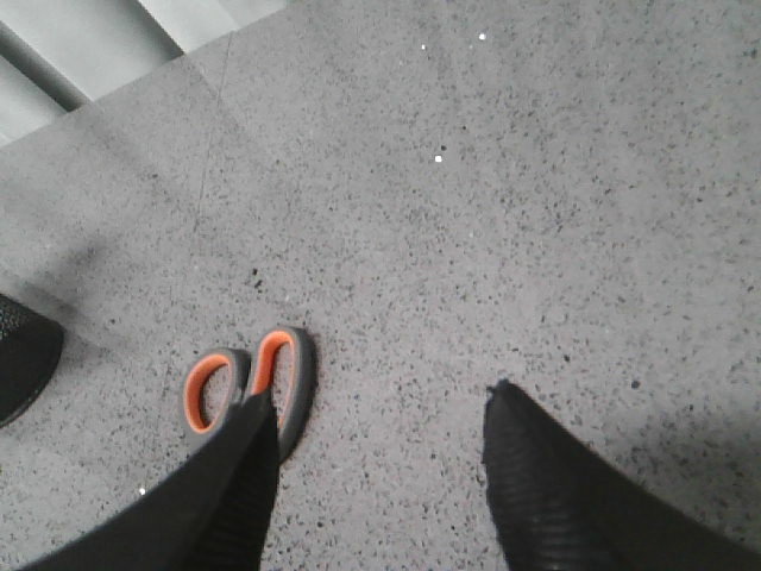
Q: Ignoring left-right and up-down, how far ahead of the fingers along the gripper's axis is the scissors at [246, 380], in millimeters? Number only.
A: 166
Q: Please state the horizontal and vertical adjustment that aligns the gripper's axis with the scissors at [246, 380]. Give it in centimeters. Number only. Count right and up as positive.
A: [-7.0, -8.7]
